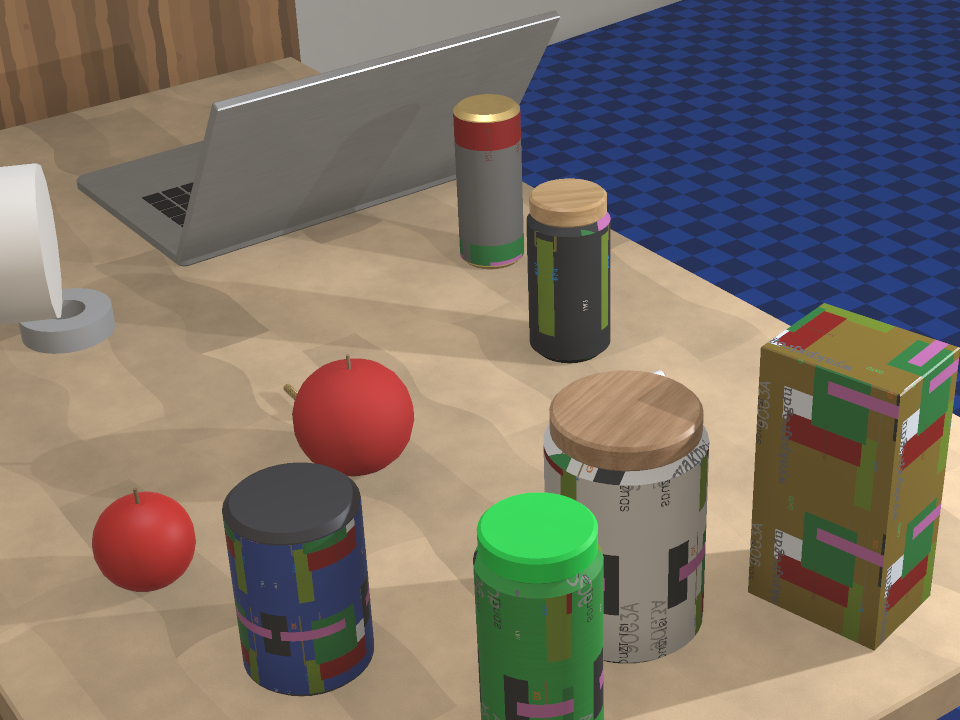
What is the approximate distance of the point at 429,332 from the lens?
1.26m

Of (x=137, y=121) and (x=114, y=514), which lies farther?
(x=137, y=121)

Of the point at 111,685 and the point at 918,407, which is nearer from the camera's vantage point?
the point at 918,407

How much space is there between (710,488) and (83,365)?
484 mm

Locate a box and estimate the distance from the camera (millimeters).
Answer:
(850, 471), 878 millimeters

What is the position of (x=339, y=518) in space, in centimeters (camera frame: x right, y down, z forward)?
(-7.3, 8.3, 86.2)

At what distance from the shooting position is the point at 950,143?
3.75 m

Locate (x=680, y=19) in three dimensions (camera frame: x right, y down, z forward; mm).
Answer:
(556, -945, 4581)

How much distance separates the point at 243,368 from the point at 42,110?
588mm

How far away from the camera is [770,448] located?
91.1cm

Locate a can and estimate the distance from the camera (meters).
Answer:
[489,180], 1.304 meters

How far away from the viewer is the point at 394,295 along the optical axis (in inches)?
51.74

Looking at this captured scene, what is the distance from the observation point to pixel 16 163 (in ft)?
5.19

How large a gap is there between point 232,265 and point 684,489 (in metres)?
0.61

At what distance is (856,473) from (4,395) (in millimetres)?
636

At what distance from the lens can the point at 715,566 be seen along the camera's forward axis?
3.255ft

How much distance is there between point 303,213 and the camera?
1409 mm

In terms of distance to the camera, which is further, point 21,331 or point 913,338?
point 21,331

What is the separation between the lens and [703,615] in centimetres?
95.3
